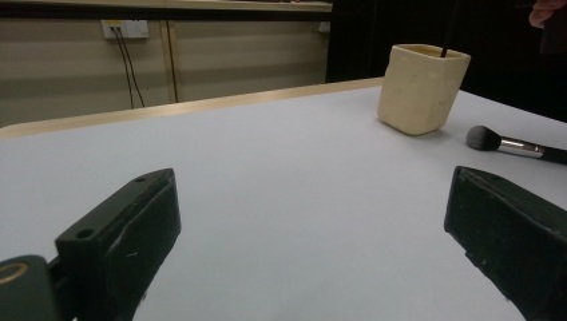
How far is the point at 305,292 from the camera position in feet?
0.626

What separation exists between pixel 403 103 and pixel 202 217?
30.0cm

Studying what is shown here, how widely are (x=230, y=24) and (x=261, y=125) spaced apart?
4.076ft

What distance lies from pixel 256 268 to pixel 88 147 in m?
0.244

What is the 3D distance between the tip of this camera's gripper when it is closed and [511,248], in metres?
0.064

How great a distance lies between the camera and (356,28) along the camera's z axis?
1.277 meters

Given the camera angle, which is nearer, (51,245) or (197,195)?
(51,245)

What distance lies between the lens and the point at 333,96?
51.8 cm

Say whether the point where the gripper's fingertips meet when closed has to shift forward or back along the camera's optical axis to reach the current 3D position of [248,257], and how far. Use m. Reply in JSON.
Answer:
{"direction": "forward", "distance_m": 0.098}

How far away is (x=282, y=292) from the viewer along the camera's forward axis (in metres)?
0.190

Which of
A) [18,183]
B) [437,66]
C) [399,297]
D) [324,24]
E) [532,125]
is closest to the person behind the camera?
[399,297]

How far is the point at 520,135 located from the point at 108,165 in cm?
56.0

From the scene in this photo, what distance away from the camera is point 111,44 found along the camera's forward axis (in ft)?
3.969

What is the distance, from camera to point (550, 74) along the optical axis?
2.358ft

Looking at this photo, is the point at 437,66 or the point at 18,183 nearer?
the point at 18,183

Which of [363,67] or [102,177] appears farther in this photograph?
[363,67]

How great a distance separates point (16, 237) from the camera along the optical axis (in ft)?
0.690

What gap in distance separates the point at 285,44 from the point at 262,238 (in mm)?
1603

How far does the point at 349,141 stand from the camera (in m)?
0.378

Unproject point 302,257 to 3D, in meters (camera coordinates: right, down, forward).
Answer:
(0.015, 0.072, 0.214)

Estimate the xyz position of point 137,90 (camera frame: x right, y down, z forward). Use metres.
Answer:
(-0.681, -0.327, 1.349)

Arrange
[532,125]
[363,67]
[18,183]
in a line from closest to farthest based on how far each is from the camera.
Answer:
1. [18,183]
2. [532,125]
3. [363,67]

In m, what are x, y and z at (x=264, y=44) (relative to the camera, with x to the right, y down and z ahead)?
(-0.101, -0.636, 1.593)

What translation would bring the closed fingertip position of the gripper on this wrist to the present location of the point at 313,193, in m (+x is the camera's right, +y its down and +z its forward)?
(0.019, 0.025, 0.168)

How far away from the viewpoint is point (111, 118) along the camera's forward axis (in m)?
0.439

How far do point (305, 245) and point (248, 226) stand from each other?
0.161ft

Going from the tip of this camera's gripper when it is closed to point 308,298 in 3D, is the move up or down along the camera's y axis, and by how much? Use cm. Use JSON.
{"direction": "down", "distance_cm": 8.3}
